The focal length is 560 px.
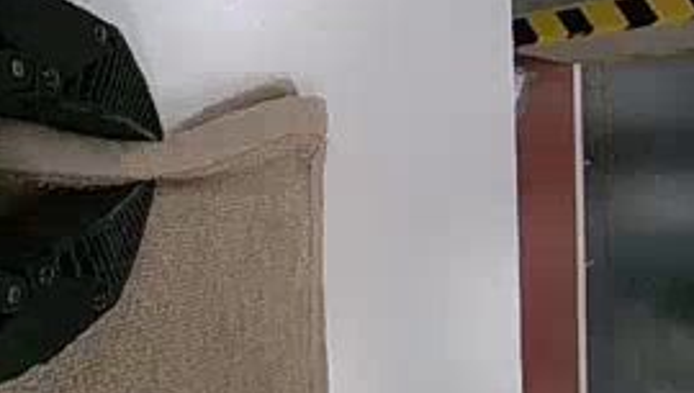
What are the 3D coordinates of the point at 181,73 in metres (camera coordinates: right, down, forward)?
(-0.062, -0.047, 0.207)

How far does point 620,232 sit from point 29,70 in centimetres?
356.9

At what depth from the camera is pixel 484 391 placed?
0.388m

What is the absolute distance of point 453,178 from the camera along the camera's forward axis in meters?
0.349

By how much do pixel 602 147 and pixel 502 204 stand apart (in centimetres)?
295.7

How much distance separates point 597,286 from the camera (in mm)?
3006

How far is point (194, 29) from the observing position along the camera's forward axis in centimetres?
21.0

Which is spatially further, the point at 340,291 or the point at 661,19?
the point at 661,19

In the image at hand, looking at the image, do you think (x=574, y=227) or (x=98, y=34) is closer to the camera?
(x=98, y=34)

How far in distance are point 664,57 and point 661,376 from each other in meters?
2.281

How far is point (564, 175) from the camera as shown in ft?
8.918

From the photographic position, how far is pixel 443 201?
13.47 inches

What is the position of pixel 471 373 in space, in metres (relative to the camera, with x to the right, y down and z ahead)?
(0.082, 0.117, 0.374)

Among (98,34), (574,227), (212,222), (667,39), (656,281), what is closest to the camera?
(98,34)

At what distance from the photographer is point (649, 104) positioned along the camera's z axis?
3707mm

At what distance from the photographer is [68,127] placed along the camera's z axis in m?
0.170

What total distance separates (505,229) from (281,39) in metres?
0.230

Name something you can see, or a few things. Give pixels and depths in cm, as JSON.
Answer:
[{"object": "towel", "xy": [227, 301], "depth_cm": 22.8}]
